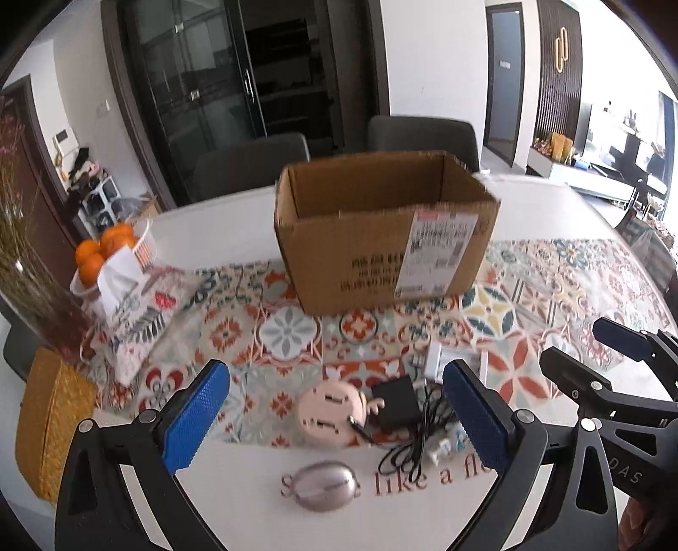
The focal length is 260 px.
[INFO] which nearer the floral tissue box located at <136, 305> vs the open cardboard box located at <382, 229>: The open cardboard box.
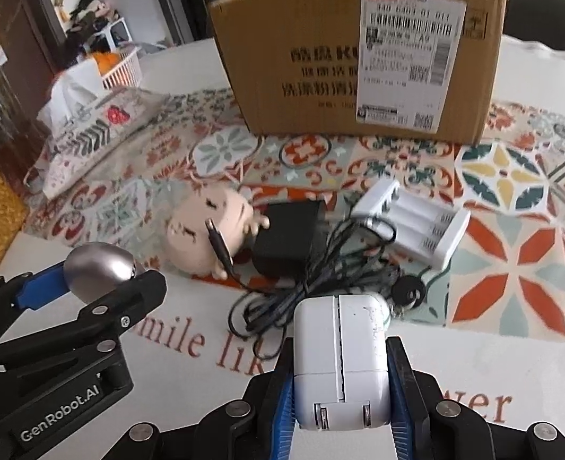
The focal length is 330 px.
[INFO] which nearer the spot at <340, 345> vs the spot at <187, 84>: The spot at <340, 345>.
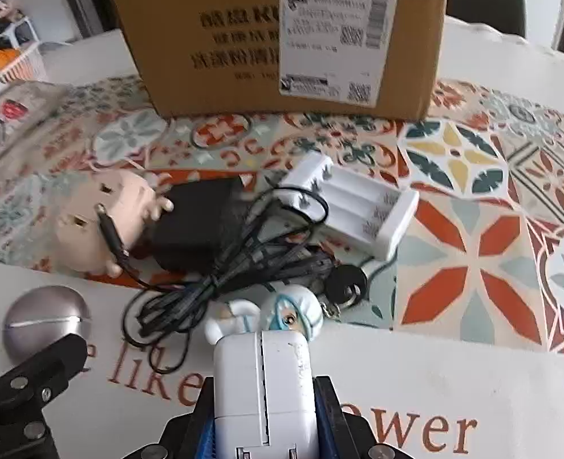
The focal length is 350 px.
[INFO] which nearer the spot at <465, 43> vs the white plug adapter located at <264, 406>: The white plug adapter located at <264, 406>.
